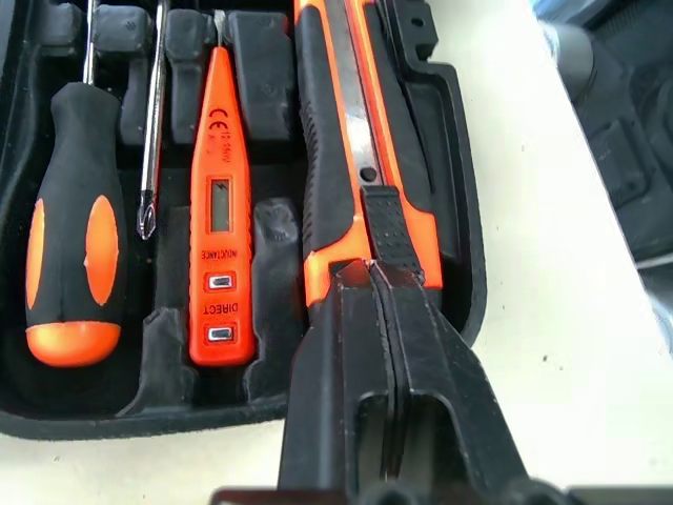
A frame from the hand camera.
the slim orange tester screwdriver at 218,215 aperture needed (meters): 0.016
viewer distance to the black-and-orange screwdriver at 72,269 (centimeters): 10.7
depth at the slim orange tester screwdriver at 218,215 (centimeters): 12.0
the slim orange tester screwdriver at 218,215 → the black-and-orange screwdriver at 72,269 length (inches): 1.6
